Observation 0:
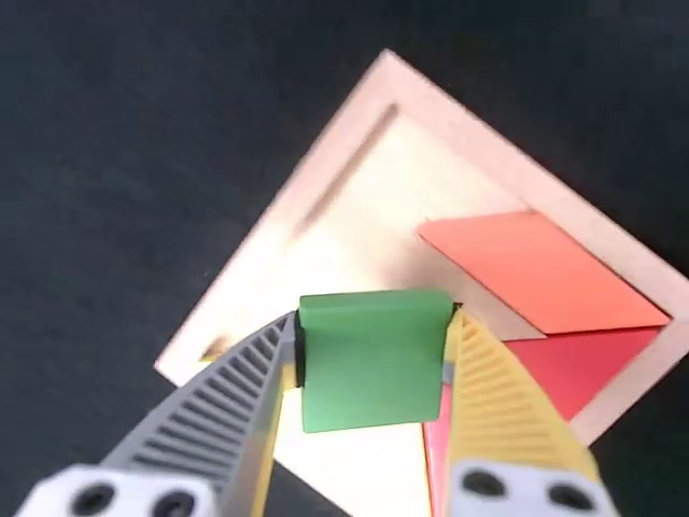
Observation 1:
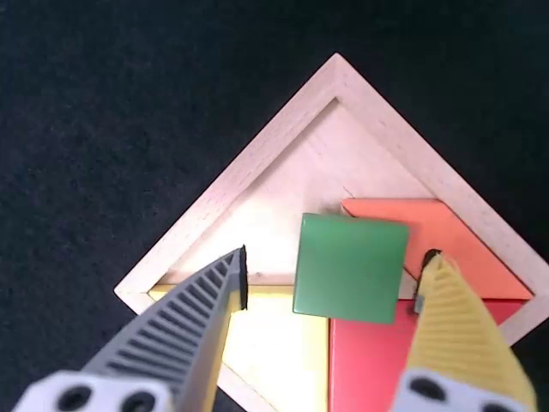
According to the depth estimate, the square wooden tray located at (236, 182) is 14 cm from the camera.
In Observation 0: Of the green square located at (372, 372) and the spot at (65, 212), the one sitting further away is the spot at (65, 212).
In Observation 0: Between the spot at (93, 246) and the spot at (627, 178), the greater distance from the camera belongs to the spot at (93, 246).
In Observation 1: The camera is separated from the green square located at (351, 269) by 13 cm.
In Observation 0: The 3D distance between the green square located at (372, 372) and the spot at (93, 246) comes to 10 cm.
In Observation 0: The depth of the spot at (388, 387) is 13 cm.
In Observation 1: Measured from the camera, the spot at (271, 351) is 15 cm away.
